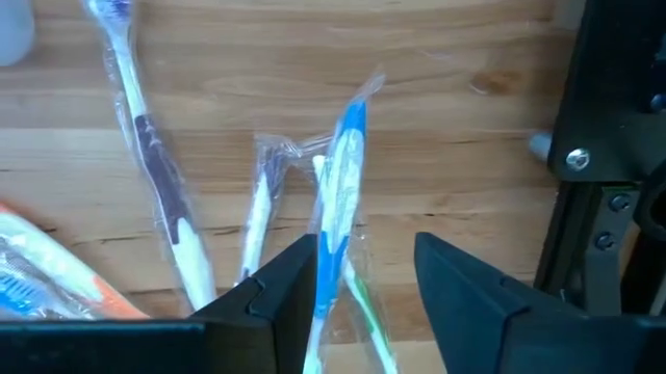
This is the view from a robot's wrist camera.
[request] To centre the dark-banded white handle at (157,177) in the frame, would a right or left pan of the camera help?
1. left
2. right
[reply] 1
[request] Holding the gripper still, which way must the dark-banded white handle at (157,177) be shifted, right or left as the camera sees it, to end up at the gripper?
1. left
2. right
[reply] 2
